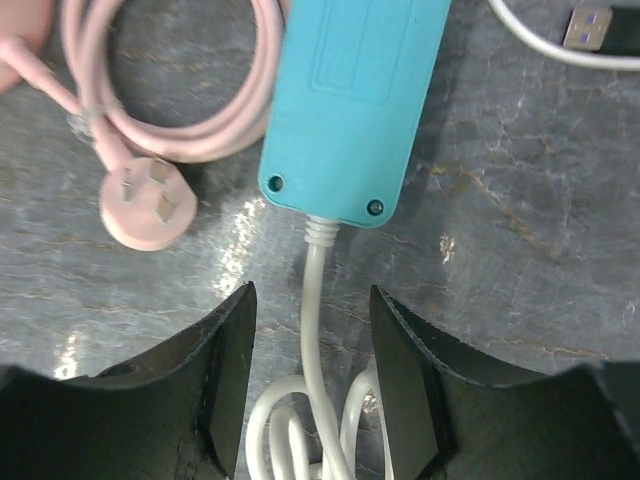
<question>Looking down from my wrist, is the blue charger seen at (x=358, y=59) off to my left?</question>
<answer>nope</answer>
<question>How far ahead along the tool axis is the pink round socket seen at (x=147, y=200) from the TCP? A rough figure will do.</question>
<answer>The pink round socket seen at (x=147, y=200) is 0.03 metres ahead.</answer>
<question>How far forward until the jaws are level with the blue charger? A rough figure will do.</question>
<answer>0.05 metres in the pointing direction.</answer>
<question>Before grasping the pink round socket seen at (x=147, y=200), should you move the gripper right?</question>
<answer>nope</answer>
